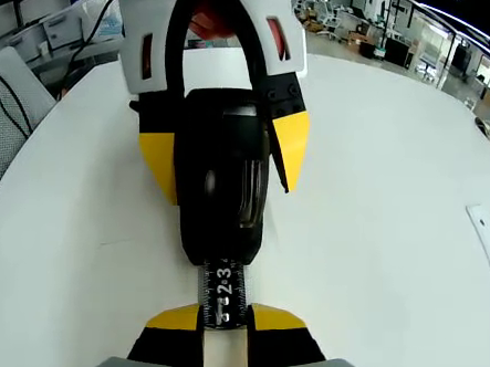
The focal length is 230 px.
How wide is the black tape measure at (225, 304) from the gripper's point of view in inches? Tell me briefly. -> The black tape measure at (225, 304) is approximately 0.9 in in width.
